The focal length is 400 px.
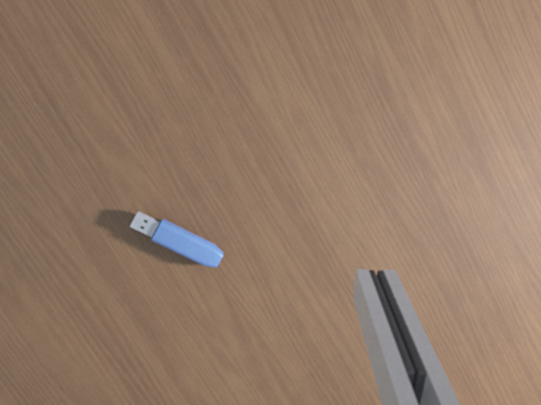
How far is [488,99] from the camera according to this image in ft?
0.774

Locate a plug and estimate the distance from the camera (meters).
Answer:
[178,240], 0.198 meters

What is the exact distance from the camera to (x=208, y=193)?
21.0 centimetres

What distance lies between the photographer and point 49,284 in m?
0.200

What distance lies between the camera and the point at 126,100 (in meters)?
0.199

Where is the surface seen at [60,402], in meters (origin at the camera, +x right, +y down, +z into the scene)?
(-0.109, 0.103, 0.206)

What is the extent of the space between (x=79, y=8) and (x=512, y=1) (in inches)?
9.43

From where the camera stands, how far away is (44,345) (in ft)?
0.662

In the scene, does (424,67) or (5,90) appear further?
(424,67)

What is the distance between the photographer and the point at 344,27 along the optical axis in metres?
0.216

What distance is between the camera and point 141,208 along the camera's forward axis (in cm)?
20.5

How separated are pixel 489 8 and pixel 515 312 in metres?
0.187

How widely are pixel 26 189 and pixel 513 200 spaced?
27.4cm

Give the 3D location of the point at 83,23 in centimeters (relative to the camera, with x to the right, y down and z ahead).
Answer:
(-9.0, -8.7, 19.2)

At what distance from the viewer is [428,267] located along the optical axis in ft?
0.782

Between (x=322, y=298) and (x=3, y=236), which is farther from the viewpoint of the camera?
(x=322, y=298)

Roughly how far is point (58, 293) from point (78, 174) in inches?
2.40
